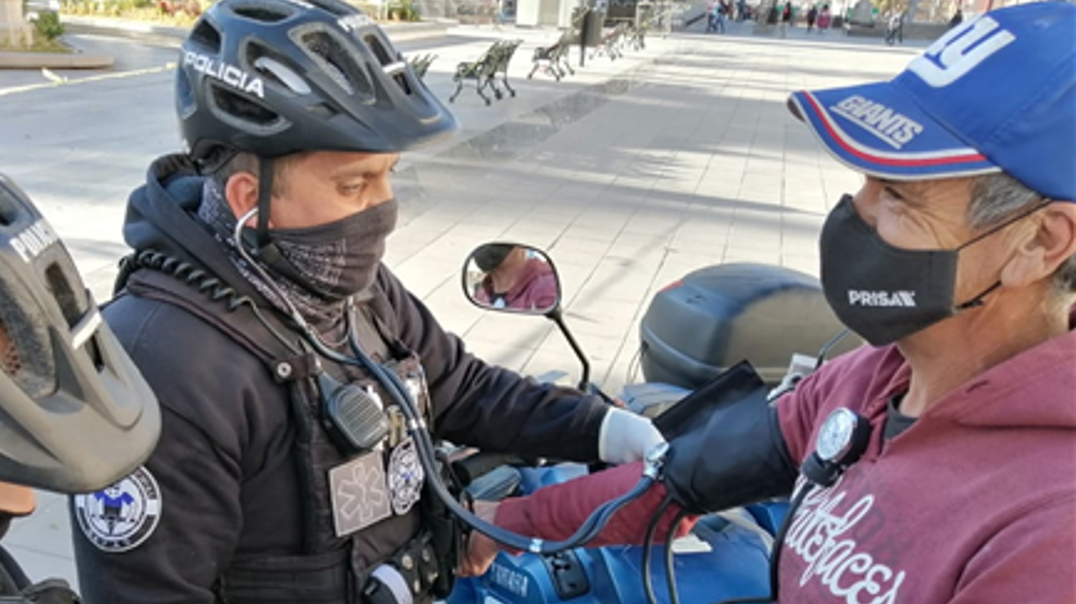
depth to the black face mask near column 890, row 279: 107 cm
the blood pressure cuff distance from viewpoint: 131 cm
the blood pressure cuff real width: 15 cm
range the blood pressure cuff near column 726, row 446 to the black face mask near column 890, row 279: 28 cm
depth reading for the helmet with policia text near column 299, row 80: 115 cm
